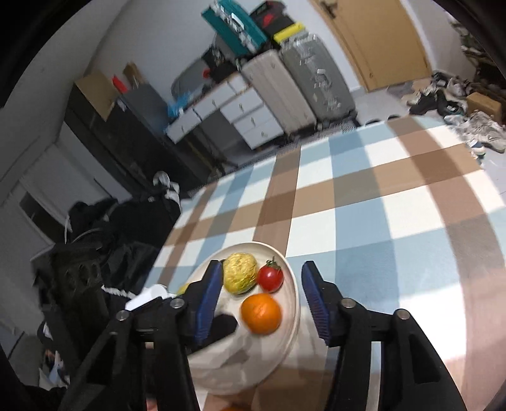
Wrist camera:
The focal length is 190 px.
1. The tomato — how wide is it in reality, in inches? Leave out the unit.
1.1
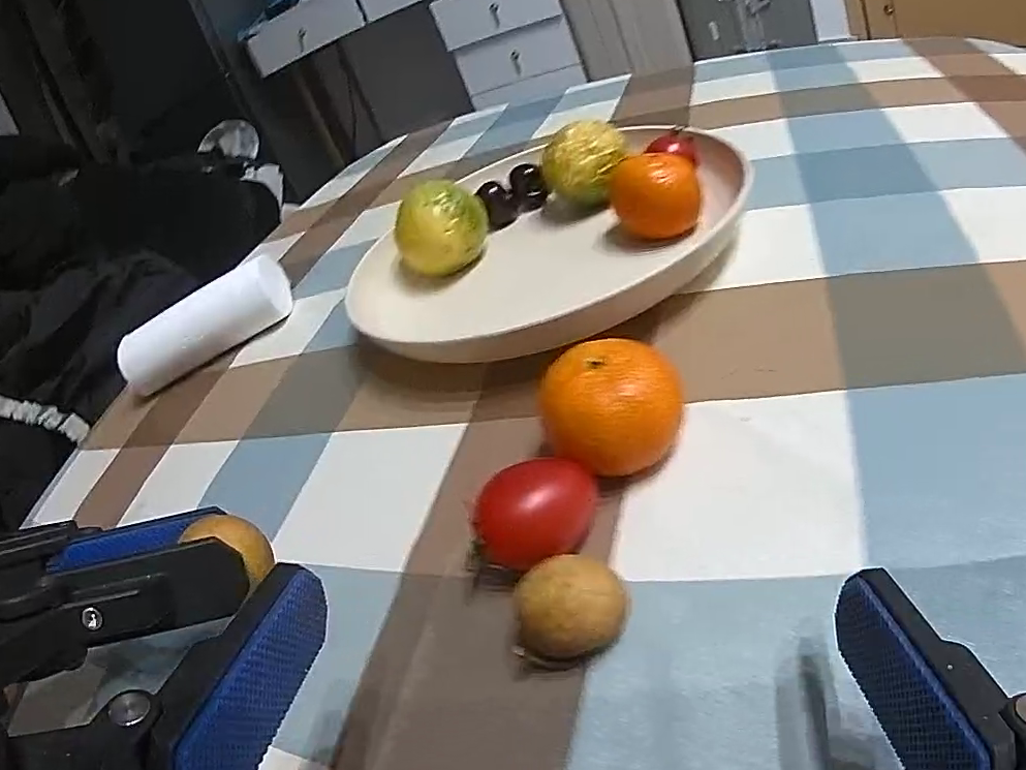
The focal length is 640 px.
2. The wrinkled yellow fruit at pixel <569, 598> — how wide is it in reality, in inches? Leave out the unit.
1.0
